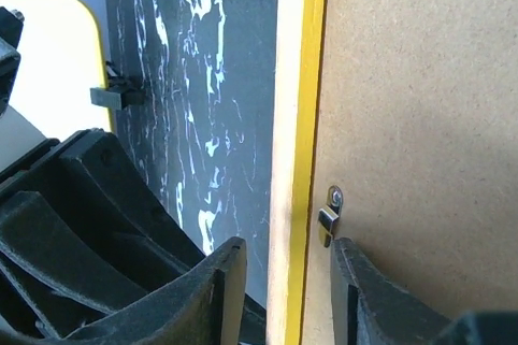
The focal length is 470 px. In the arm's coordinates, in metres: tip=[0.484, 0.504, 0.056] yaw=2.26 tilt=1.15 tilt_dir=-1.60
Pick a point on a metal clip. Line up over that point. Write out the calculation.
Metal clip: at (330, 214)
Where the gripper would land: (334, 238)
Offset right in the picture ≈ 0.000 m
Offset up in the picture ≈ 0.008 m
Picture right, in the arm's axes = (cos(yaw), sin(yaw)) = (cos(2.26), sin(2.26)) = (-0.636, 0.772)
Picture up, in the arm's axes = (-sin(yaw), cos(yaw)) = (-0.772, -0.636)
Move = offset right * picture right + offset up * picture up = 0.000 * (-0.636, 0.772) + 0.008 * (-0.772, -0.636) = (-0.006, -0.005) m
Target = tip + move = (0.484, 0.504) + (-0.006, -0.005) = (0.478, 0.499) m
Length of the move = sqrt((-0.006)^2 + (-0.005)^2) = 0.008 m
Already lined up (within 0.02 m)? 0.008 < 0.02, so yes
